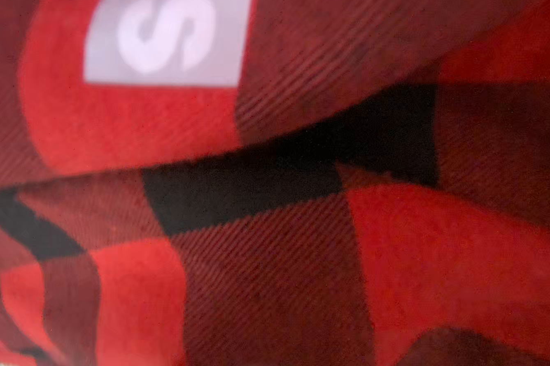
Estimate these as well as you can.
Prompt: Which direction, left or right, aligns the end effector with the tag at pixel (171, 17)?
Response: Pretty sure it's left.

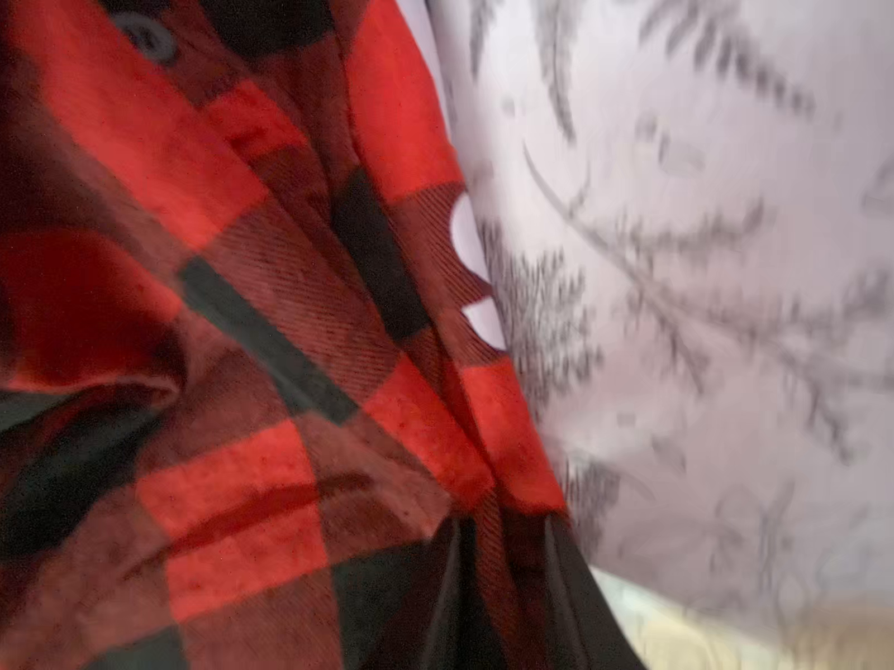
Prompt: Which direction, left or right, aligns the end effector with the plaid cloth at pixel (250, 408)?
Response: Pretty sure it's left.

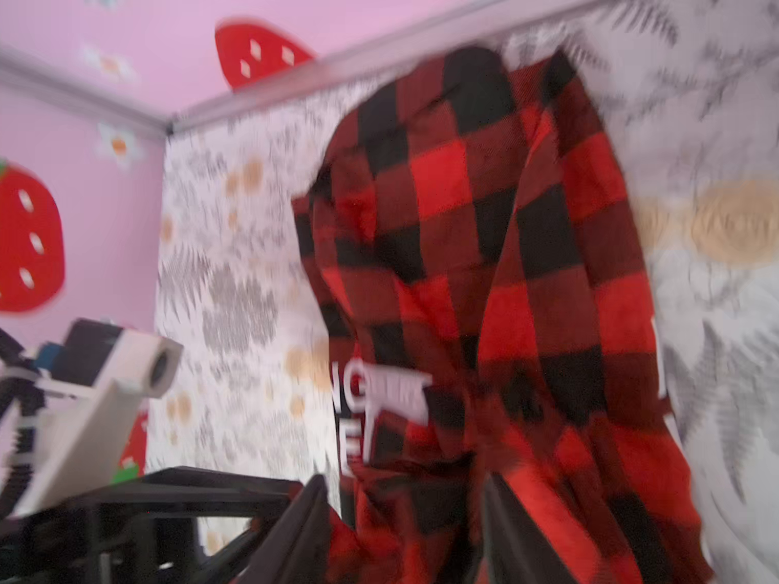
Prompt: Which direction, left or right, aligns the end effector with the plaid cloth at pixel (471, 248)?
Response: Pretty sure it's right.

